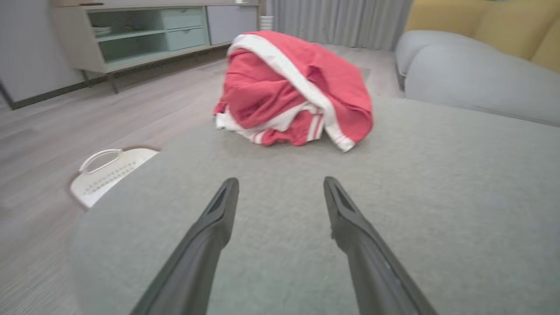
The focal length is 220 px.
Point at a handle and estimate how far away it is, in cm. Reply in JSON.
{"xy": [104, 169], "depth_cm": 62.0}
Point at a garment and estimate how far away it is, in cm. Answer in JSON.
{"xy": [298, 88], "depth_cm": 24.0}
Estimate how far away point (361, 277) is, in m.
0.067
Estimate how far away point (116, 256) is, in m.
0.168
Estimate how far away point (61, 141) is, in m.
0.973
